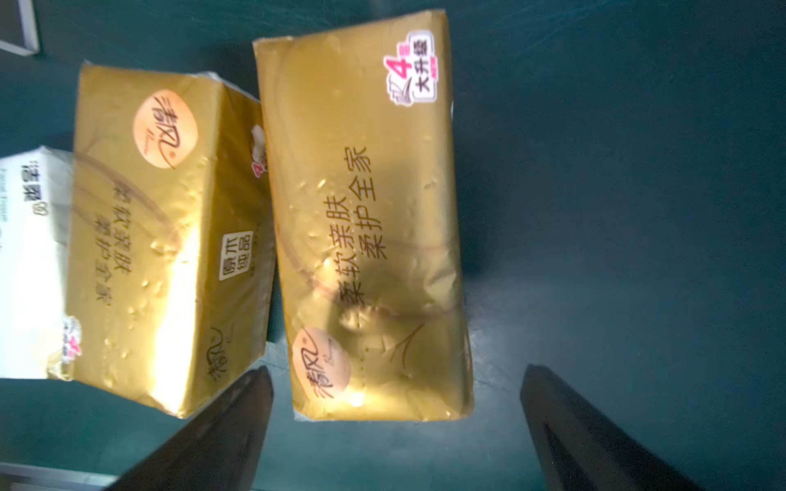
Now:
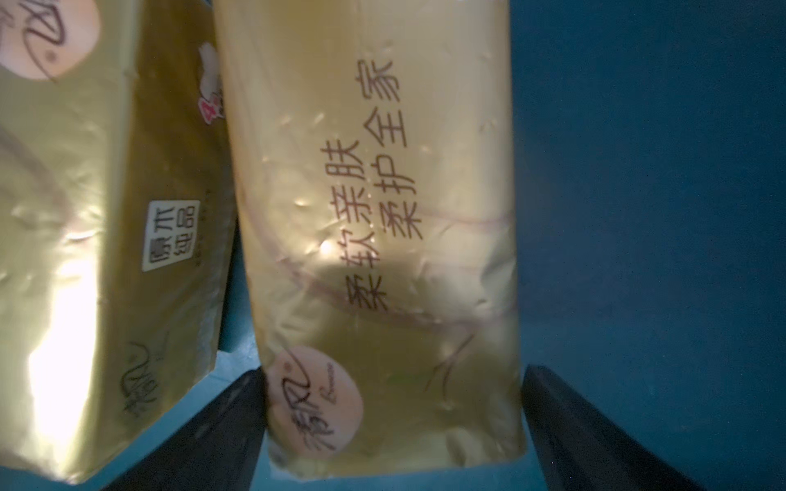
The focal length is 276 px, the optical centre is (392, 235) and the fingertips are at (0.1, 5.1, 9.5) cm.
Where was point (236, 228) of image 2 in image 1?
[275, 250]
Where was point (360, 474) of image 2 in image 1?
[351, 418]
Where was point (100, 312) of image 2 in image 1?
[196, 307]
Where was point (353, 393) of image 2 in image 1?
[344, 360]
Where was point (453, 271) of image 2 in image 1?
[407, 281]
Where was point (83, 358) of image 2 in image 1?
[187, 336]
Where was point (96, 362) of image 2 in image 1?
[194, 339]
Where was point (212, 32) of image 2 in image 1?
[261, 121]
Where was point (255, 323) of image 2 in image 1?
[285, 312]
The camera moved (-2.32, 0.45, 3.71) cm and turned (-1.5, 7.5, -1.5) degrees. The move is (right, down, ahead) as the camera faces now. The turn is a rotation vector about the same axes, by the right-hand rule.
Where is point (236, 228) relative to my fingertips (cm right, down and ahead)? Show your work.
In image 1: (275, 250)
Lens distortion: small, but non-square pixels can throw off triangulation
Depth by eye ≈ 15.5 cm
Right of the camera = (x - centre x) * depth / focal length = (236 - 392) * 15.5 / 276 = -8.8 cm
Down from the camera = (y - centre y) * depth / focal length = (228 - 235) * 15.5 / 276 = -0.4 cm
Offset = (right, down, depth) - fingertips = (-8.8, -0.4, 15.5) - (0.1, 5.1, 9.5) = (-8.9, -5.5, 6.0) cm
Is that point where the fingertips would close? no
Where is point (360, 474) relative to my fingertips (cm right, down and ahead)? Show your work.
In image 1: (351, 418)
Lens distortion: small
Corrected for the turn = (351, 418) rotated by (1.5, -7.5, 1.5) degrees = (309, 411)
Parallax in y = 411 - 474 = -63 px
Pixels from centre = 411 - 235 = 176 px
Depth = (focal length * move down - pixels from centre * move ahead) / parallax = (276 * 0.45 - 176 * 3.71) / (-63) = (124.2 - 652.96) / (-63) = -528.76 / (-63) = 8.4 cm
Right of the camera ≈ -1.0 cm
Down from the camera ≈ 6.8 cm
Offset = (right, down, depth) - fingertips = (-1.0, 6.8, 8.4) - (0.1, 5.1, 9.5) = (-1.1, 1.7, -1.1) cm
Is that point where the fingertips would close? maybe
